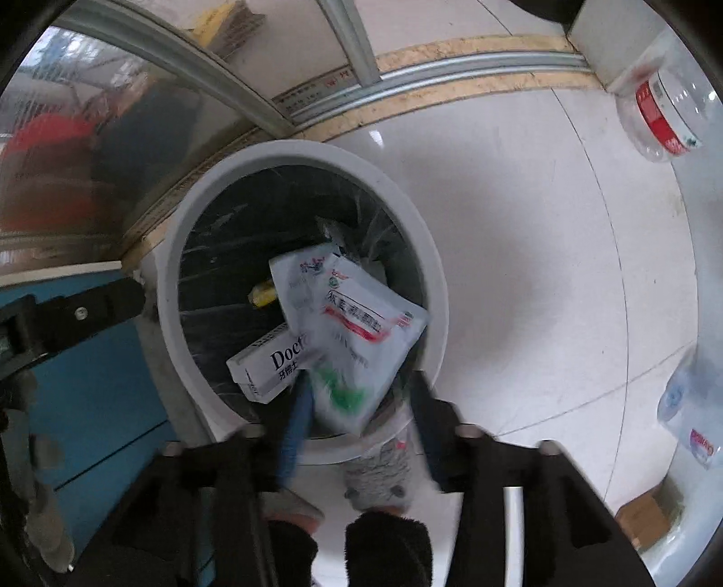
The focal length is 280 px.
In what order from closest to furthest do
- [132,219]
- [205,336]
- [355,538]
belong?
[205,336], [355,538], [132,219]

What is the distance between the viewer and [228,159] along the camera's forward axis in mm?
167

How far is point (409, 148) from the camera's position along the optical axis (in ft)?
1.258

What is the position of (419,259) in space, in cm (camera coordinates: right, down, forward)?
(3.4, -2.7, 15.3)

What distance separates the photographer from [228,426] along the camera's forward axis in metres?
0.221

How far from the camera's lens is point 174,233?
0.637ft

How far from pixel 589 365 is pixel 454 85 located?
544 mm

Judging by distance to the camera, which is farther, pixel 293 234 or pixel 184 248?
pixel 293 234

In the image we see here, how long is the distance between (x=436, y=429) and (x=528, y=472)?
0.110 feet

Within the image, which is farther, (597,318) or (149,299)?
(149,299)

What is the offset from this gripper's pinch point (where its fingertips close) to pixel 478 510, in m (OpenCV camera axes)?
(0.025, 0.008, -0.085)

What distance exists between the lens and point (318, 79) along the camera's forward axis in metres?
0.343

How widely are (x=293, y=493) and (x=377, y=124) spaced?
0.793 m

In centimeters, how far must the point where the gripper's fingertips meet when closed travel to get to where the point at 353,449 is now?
9.3

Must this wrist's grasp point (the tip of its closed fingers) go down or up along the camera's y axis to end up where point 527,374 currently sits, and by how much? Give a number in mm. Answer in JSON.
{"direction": "down", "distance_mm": 75}

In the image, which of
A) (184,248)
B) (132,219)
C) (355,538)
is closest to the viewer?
(184,248)

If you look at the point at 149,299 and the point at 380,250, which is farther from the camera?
the point at 149,299

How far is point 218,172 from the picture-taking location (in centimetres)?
17.1

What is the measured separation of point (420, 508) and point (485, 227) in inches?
22.58

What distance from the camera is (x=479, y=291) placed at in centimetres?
39.7

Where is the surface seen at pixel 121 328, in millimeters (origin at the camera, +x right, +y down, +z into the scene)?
(-487, 43, 416)

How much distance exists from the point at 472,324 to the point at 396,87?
42.4cm

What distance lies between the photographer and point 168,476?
5.2 centimetres

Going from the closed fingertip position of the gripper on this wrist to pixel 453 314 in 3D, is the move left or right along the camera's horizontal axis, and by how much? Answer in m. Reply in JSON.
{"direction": "right", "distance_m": 0.146}

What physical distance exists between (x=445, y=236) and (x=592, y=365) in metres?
0.362

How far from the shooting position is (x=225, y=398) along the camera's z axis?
236 millimetres

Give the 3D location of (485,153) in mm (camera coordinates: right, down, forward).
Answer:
(199, -242, 356)
